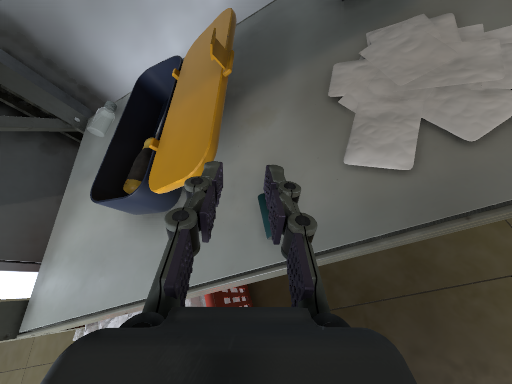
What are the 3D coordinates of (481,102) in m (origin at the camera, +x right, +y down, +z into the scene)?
(0.198, -0.079, 0.173)

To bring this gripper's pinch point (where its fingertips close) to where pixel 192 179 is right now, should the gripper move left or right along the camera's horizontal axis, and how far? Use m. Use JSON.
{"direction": "left", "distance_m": 0.030}

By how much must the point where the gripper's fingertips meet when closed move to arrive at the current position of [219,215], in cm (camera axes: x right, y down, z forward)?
(-3.7, 3.2, 10.4)

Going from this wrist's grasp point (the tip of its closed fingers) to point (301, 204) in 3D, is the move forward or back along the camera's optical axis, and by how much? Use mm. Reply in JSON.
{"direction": "forward", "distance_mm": 69}

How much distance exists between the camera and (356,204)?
18.7cm

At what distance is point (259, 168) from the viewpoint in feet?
0.81

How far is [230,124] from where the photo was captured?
0.993 ft

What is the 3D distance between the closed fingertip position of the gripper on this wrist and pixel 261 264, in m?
0.10

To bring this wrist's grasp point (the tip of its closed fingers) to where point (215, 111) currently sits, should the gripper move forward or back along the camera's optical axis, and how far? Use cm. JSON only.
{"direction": "forward", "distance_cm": 4.3}

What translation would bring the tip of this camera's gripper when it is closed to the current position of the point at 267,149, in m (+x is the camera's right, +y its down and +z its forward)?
(0.024, -0.053, 0.116)

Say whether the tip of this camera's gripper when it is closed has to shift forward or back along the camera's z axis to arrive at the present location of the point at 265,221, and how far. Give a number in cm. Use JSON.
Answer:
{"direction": "forward", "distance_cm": 6.2}

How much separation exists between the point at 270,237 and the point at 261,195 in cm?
4.7

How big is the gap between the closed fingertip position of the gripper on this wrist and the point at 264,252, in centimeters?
9.3

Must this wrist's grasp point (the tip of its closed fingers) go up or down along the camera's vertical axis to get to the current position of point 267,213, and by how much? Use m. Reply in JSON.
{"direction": "down", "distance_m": 0.025}

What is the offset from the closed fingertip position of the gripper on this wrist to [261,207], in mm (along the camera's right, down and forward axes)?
(15, 19, 71)

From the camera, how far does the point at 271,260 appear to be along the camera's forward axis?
0.20 m

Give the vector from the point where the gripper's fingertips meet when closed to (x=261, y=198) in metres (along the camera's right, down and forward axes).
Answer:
(0.015, 0.009, 0.074)

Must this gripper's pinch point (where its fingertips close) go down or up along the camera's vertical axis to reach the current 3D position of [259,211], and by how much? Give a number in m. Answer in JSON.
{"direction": "down", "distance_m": 0.025}
